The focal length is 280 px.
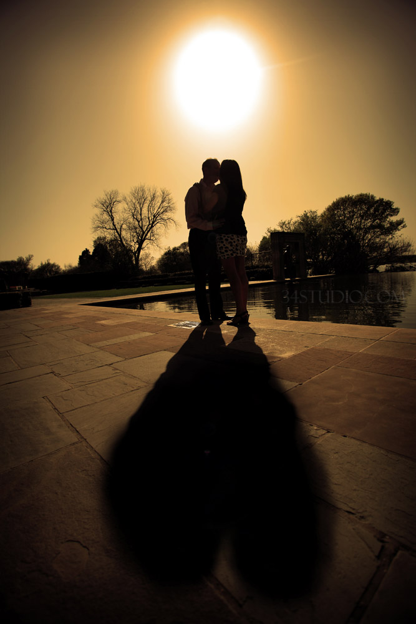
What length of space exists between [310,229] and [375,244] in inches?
282

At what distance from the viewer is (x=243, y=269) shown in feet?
11.7

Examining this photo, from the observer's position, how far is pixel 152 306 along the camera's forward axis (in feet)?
25.9

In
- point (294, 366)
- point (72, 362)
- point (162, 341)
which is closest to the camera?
point (294, 366)

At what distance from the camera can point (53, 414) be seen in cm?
144

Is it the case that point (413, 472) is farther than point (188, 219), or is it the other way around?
point (188, 219)

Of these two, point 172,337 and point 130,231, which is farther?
point 130,231

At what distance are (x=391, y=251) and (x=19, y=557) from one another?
123 ft

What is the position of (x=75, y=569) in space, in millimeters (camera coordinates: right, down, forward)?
(-301, 586, 647)

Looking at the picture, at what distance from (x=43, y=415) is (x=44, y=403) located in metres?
0.17

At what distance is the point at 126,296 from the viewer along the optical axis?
10.4 metres

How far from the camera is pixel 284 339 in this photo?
253 centimetres

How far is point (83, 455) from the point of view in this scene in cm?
107

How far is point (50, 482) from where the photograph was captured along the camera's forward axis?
3.08 feet

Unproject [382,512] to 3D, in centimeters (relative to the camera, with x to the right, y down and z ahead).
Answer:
(45, 51, 73)

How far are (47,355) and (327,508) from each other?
2694 mm

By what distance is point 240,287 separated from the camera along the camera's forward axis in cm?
348

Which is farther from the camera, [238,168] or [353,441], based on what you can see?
[238,168]

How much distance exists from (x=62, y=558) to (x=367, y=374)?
1.55 m

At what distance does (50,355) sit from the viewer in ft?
8.92

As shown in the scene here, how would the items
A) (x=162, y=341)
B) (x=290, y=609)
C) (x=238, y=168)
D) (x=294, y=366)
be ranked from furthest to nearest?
(x=238, y=168)
(x=162, y=341)
(x=294, y=366)
(x=290, y=609)

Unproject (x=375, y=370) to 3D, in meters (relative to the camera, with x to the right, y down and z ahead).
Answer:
(0.96, 0.34, 1.62)

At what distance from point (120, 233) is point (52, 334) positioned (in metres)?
33.2
